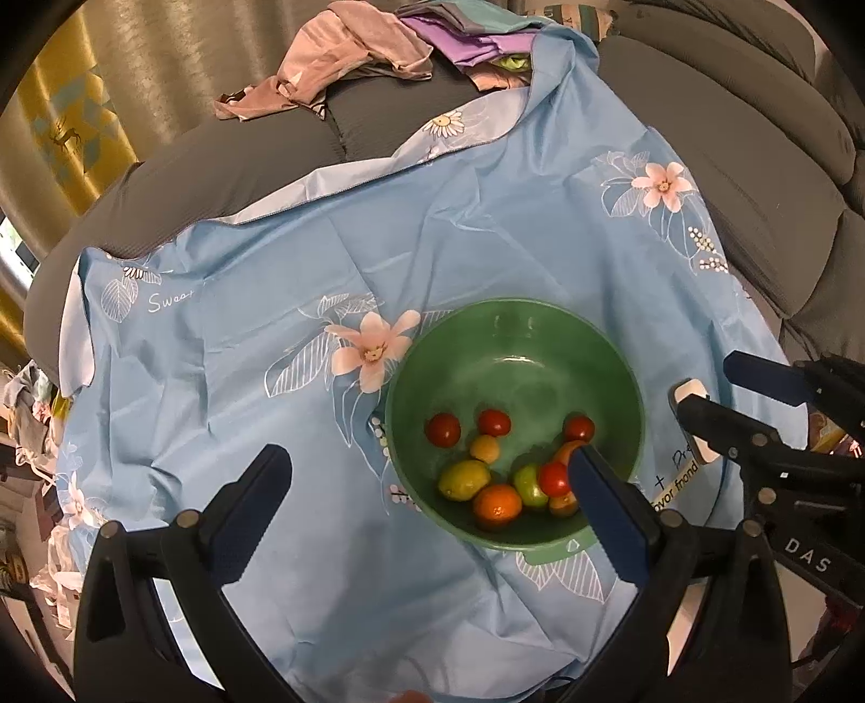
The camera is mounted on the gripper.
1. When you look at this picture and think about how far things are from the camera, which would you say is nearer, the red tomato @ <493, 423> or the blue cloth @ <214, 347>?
red tomato
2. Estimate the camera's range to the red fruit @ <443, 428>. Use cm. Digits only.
28.6
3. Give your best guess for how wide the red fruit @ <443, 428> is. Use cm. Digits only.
3.1
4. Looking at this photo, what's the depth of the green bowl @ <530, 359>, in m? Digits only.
0.325
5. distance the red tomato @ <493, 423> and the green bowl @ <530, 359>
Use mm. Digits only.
78
